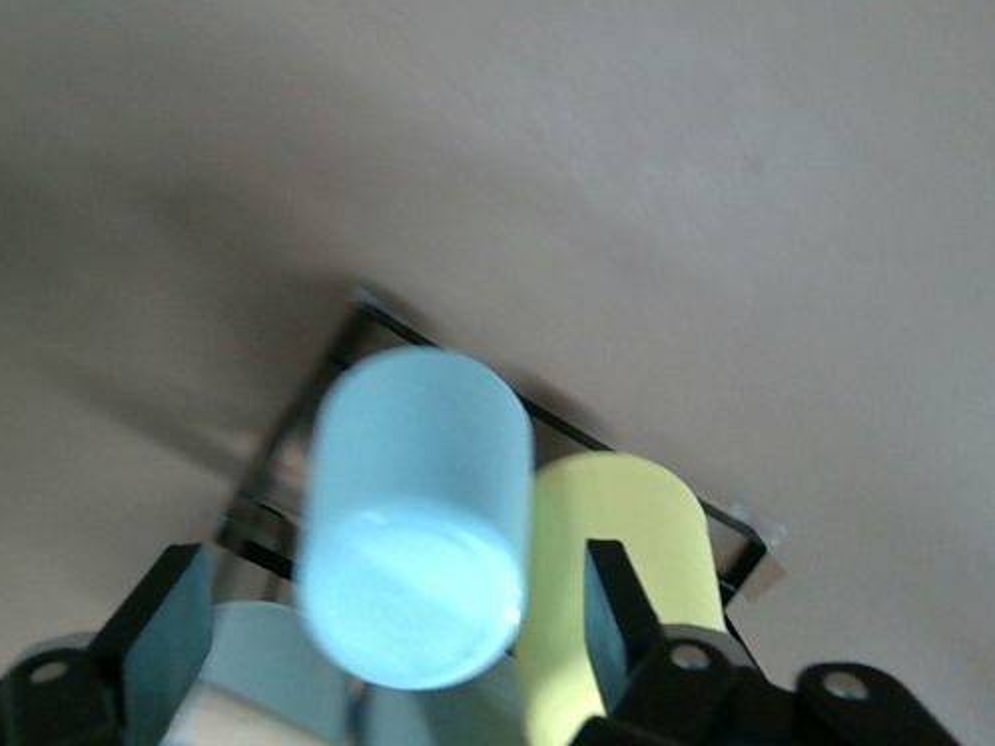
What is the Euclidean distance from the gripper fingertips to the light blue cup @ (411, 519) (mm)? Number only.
28
